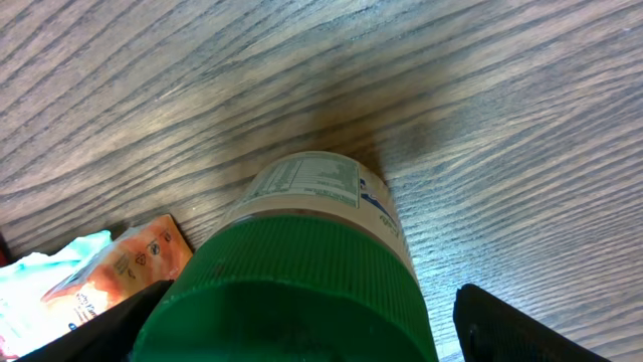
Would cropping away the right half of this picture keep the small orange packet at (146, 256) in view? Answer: Yes.
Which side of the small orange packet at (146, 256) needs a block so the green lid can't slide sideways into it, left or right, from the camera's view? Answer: Right.
